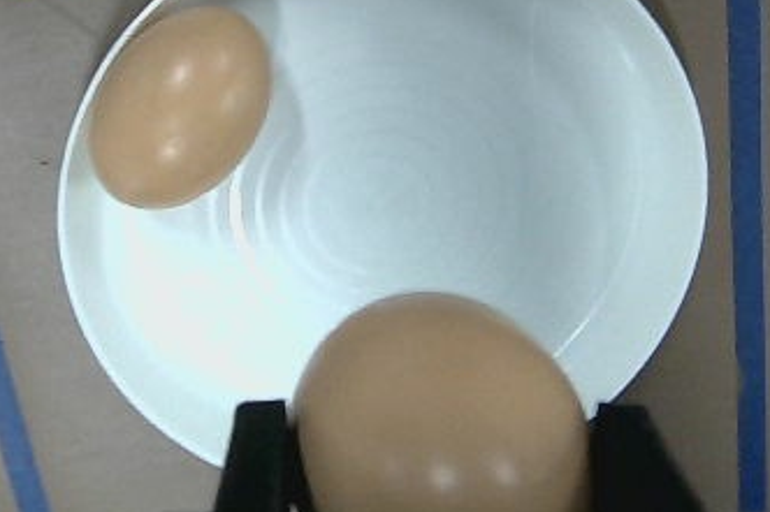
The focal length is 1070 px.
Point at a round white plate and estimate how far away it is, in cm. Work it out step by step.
Position in the image: (492, 144)
Endpoints: (56, 217), (701, 126)
Span in the image = sqrt((701 - 56)^2 + (217 - 126)^2) = 651 px
Actual span ≈ 17.1 cm
Depth = focal length * actual span / span in the image = 1070 * 17.1 / 651 = 28.1 cm
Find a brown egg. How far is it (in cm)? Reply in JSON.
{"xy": [444, 457], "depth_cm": 13.3}
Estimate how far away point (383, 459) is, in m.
0.134
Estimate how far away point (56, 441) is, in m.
0.318
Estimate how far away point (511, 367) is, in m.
0.143
